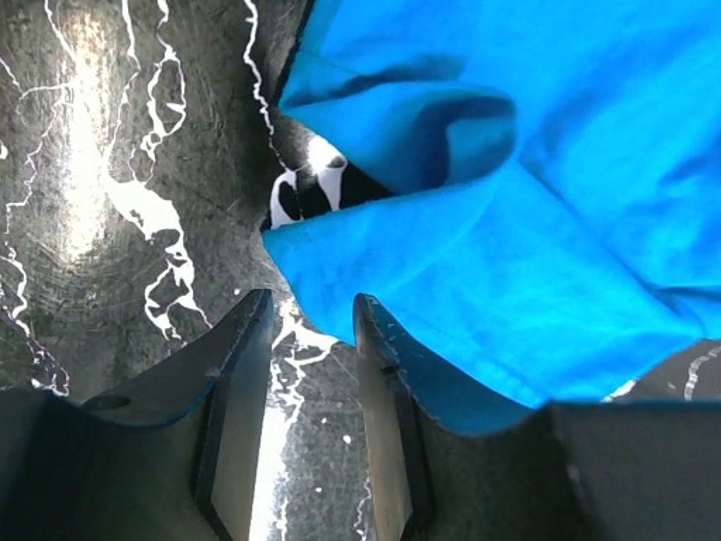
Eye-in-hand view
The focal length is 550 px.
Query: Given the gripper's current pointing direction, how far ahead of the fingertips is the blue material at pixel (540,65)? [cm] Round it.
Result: 7 centimeters
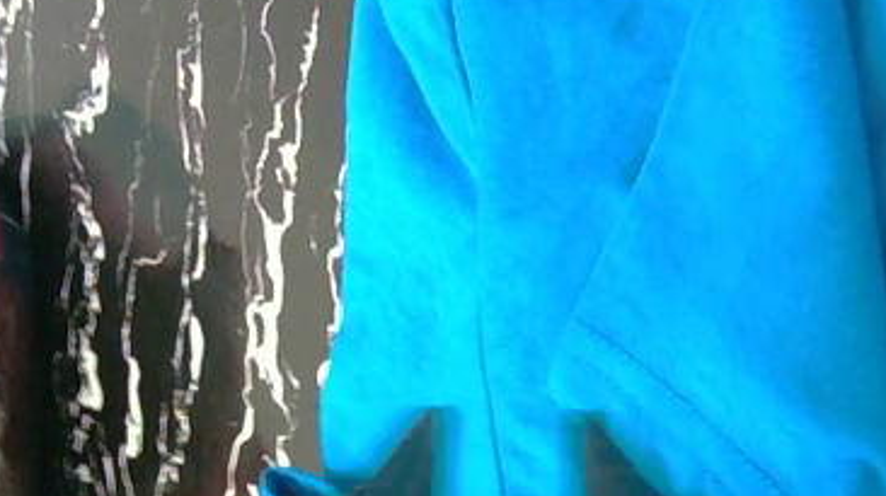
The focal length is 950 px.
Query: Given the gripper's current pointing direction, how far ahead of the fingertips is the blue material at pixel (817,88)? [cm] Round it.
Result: 4 centimeters
